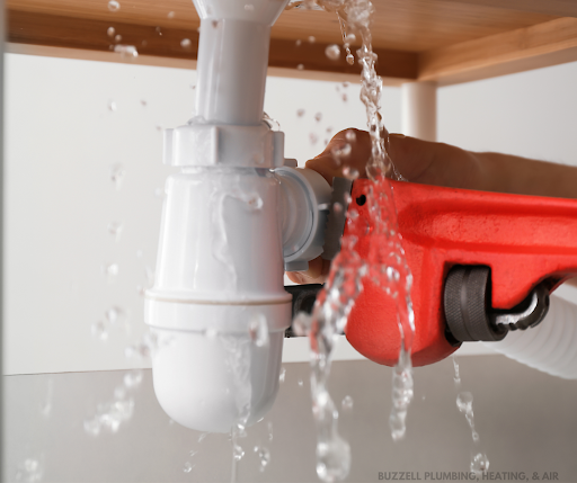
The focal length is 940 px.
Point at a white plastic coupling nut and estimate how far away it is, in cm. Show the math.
Pixel: (223, 146)
Endpoints: (165, 145), (283, 148)
Apparent size = sqrt((283 - 165)**2 + (148 - 145)**2) = 118 px
Physical size ~ 5.8 cm
Depth = focal length * physical size / apparent size = 940 * 5.8 / 118 = 46.2 cm
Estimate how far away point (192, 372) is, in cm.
45.5
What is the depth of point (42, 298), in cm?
67.0
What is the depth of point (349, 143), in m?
0.581
